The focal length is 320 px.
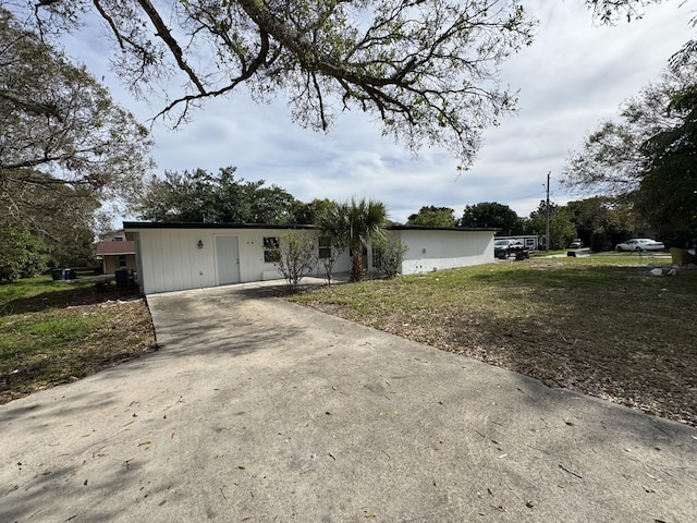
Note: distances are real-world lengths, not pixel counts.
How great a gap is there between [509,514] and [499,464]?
411mm

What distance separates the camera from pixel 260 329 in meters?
5.70

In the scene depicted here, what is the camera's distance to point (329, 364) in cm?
392

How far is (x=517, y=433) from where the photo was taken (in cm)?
239

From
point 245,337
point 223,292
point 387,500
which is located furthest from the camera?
point 223,292

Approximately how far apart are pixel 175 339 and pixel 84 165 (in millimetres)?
7800

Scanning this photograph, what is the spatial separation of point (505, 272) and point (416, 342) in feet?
34.9

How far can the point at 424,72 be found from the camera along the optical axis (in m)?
6.65

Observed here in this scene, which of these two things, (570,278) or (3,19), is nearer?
(3,19)

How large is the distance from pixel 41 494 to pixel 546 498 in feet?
9.79

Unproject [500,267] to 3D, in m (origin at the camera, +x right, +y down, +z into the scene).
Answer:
(7.93, 0.31, 16.48)

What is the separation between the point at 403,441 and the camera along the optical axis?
7.64ft

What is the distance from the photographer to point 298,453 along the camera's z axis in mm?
2225

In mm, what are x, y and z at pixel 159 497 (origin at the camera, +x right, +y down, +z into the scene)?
(-1112, 1387, 1858)

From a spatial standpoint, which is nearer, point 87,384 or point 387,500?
point 387,500

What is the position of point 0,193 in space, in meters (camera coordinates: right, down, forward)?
(-9.43, -1.85, 8.56)

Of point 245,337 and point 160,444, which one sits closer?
point 160,444

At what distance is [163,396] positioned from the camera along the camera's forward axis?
10.5 feet

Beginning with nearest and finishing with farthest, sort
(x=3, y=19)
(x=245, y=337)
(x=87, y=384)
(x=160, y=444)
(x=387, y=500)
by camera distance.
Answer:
(x=387, y=500), (x=160, y=444), (x=87, y=384), (x=245, y=337), (x=3, y=19)

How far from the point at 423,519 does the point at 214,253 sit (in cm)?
1166

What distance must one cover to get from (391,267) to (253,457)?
439 inches

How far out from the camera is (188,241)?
11242mm

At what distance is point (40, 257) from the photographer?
76.0 feet
